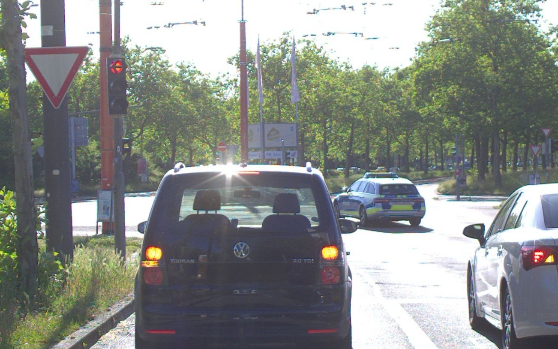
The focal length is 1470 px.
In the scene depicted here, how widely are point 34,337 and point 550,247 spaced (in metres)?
4.21

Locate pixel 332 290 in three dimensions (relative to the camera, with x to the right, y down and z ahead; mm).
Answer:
(405, 877, 11178)

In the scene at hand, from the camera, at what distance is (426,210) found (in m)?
44.0

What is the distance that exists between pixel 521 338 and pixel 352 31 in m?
28.2

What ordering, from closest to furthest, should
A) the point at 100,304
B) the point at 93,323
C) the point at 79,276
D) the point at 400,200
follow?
the point at 93,323
the point at 100,304
the point at 79,276
the point at 400,200

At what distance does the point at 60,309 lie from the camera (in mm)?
15099

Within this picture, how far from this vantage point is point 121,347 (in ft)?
43.4

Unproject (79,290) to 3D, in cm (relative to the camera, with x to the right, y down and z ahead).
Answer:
(-226, 131, 1659)

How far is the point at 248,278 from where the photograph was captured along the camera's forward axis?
36.7 feet

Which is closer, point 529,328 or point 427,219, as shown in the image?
point 529,328

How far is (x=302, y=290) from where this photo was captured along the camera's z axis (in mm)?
10995

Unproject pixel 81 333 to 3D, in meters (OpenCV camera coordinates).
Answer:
(-1.78, 1.41, 13.14)

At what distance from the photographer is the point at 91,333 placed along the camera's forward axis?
43.7 feet

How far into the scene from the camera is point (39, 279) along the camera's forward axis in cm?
1537

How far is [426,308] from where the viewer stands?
17.0 meters

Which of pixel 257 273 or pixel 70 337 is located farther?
pixel 70 337

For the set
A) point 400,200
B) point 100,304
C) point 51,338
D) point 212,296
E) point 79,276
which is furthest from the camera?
point 400,200

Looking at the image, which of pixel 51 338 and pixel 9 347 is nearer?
pixel 9 347

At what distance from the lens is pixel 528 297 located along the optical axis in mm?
11683

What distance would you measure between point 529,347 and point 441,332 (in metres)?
2.67

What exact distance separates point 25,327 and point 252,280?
227 cm

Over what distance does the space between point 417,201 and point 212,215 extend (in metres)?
33.4

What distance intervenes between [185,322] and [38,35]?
571 cm
